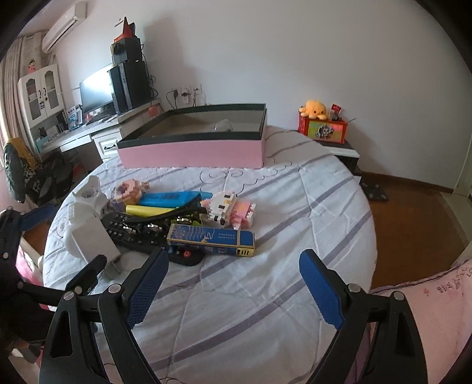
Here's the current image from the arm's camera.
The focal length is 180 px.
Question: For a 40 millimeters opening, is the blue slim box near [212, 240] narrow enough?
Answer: yes

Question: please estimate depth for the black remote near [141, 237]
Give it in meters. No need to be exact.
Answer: The black remote near [141, 237] sits about 0.17 meters away.

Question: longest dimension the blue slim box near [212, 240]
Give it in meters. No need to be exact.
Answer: 0.08 meters, roughly.

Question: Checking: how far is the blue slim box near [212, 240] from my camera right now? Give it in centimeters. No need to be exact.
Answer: Looks like 16 centimeters.

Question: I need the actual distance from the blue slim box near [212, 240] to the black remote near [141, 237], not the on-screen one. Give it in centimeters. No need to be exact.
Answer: Roughly 8 centimeters in a straight line.

